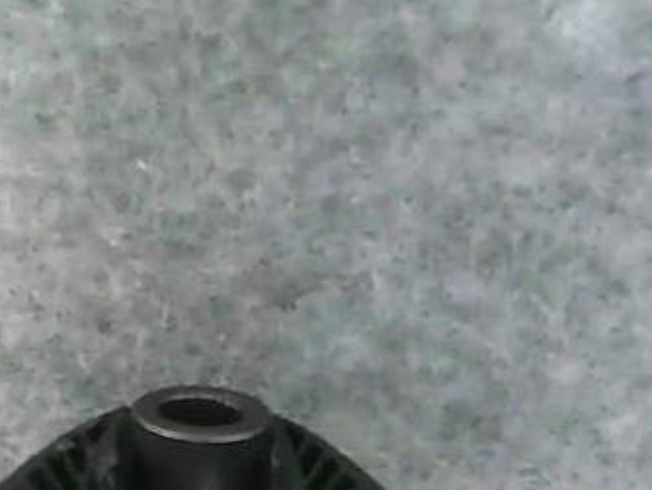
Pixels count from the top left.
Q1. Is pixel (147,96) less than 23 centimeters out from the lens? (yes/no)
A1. yes

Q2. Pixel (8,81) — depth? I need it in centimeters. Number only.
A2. 12.0

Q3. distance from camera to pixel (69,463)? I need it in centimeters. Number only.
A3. 10.8

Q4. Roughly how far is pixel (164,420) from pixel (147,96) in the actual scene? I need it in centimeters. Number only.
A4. 4.5

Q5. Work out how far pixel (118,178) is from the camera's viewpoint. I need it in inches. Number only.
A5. 4.8

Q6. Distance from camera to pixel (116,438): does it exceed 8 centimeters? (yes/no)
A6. yes

